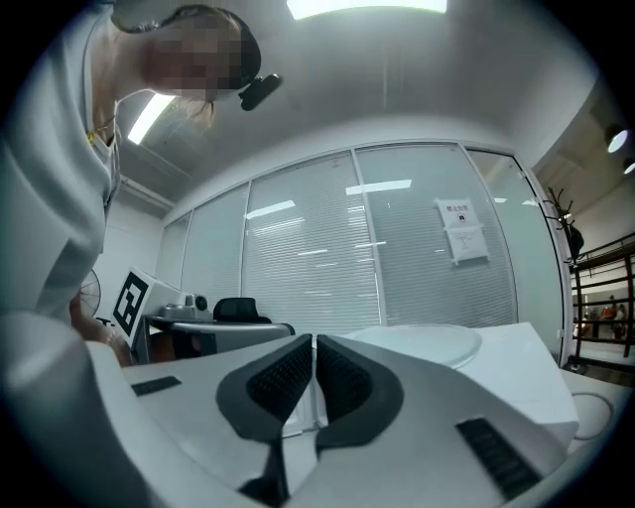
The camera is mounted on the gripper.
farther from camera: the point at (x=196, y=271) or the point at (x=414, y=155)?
point at (x=196, y=271)
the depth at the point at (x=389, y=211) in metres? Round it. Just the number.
1.0
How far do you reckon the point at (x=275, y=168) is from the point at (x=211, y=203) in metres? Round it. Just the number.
1.0
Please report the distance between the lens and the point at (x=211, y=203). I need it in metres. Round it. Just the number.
1.6
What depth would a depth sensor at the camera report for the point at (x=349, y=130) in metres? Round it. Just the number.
1.3
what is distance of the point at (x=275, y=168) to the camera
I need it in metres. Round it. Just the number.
1.4
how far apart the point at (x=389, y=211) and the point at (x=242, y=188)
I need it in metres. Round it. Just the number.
1.5
